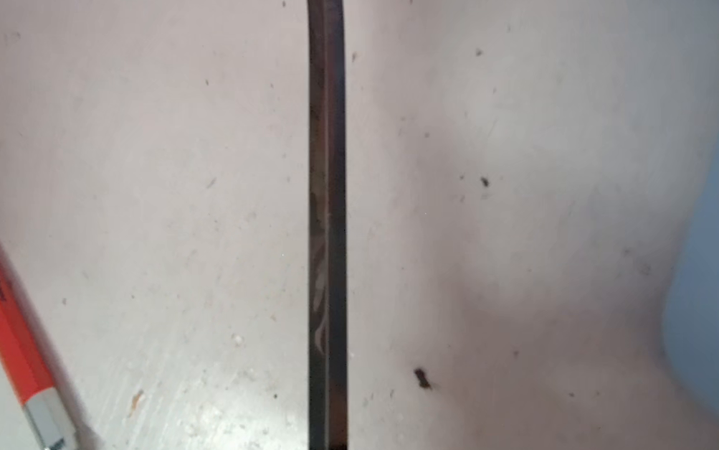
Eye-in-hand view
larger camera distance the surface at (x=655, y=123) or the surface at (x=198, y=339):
The surface at (x=198, y=339)
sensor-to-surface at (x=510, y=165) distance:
0.134 metres
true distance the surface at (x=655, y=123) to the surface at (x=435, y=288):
0.068 metres
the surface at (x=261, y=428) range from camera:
0.145 metres
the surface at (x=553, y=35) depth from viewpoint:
0.133 metres
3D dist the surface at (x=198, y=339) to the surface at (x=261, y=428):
0.032 metres
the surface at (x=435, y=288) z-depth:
0.136 metres
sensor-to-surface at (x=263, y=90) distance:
0.150 metres
